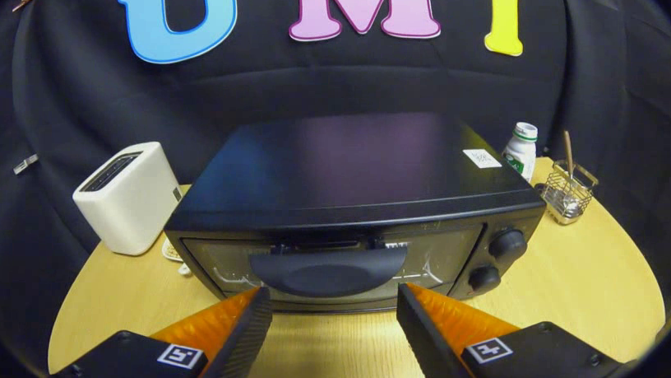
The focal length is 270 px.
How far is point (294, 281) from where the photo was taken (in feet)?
0.550

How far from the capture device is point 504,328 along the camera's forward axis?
0.081m

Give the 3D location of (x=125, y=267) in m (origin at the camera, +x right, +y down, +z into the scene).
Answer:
(-0.376, 0.165, 0.355)

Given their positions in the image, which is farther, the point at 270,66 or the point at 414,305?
the point at 270,66

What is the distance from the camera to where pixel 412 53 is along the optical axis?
23.12 inches

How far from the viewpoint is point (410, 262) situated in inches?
8.14

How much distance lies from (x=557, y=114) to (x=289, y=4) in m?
0.983

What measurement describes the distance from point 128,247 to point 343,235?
1.379 ft

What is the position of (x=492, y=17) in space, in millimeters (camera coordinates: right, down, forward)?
(447, -552, 512)

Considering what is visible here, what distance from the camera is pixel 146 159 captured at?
0.401 m

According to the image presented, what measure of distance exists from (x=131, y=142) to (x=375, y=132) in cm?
72.3

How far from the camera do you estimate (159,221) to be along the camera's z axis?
438mm

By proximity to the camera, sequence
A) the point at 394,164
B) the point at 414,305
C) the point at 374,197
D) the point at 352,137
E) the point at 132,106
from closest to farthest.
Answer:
the point at 414,305 → the point at 374,197 → the point at 394,164 → the point at 352,137 → the point at 132,106

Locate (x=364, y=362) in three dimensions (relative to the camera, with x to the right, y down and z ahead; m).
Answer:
(0.032, 0.222, 0.239)

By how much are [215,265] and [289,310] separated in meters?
0.131

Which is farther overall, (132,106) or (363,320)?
(132,106)

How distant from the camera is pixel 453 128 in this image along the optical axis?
29.9cm

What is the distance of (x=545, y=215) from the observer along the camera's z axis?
39.3 cm

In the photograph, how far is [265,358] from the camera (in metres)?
0.248

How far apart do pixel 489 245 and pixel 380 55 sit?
58.3 centimetres

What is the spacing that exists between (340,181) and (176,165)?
0.678 meters

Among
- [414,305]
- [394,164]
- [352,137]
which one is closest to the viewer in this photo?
[414,305]

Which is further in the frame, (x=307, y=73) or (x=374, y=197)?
(x=307, y=73)
